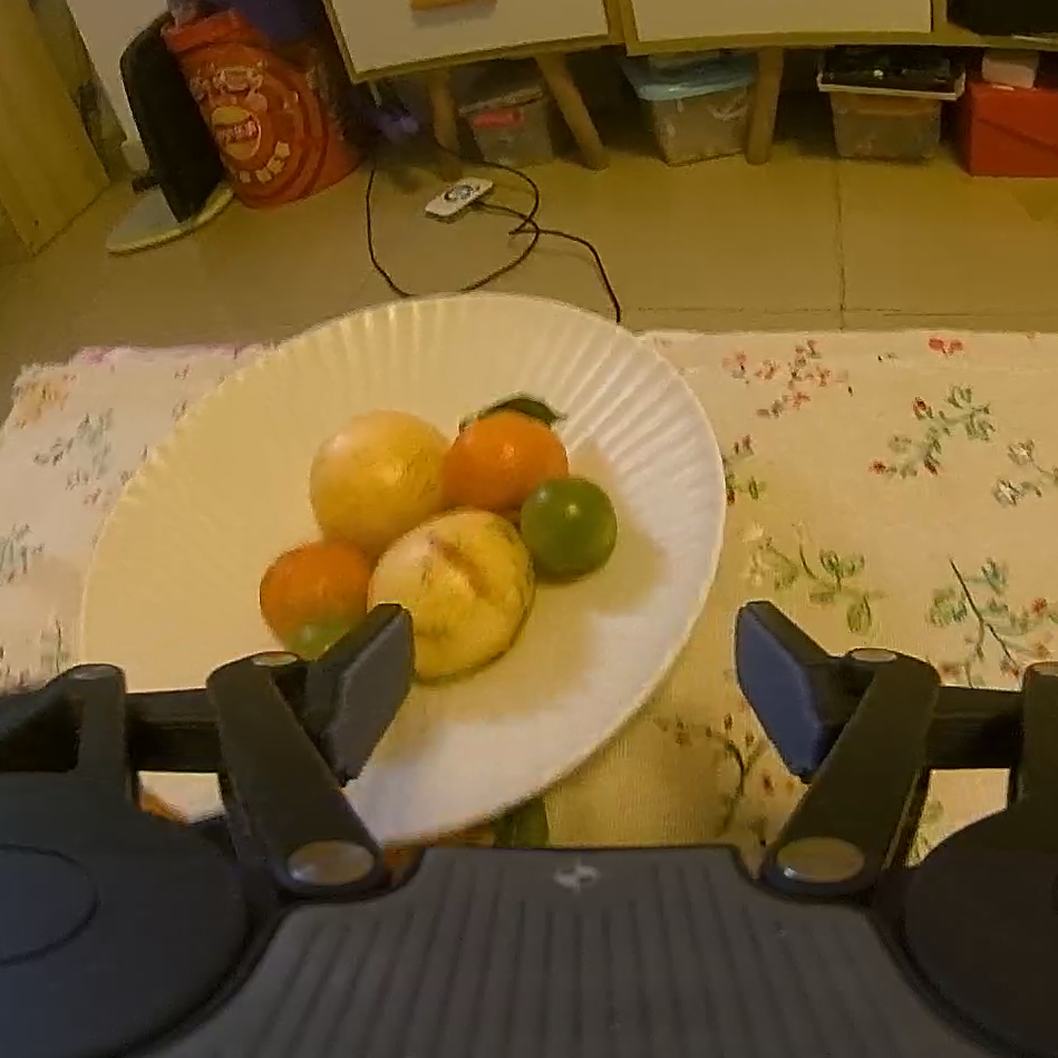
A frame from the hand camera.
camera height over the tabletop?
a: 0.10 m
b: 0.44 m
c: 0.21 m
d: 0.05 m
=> c
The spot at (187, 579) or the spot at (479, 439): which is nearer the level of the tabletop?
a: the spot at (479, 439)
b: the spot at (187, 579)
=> b
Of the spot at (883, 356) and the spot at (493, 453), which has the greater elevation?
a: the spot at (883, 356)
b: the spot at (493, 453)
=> b
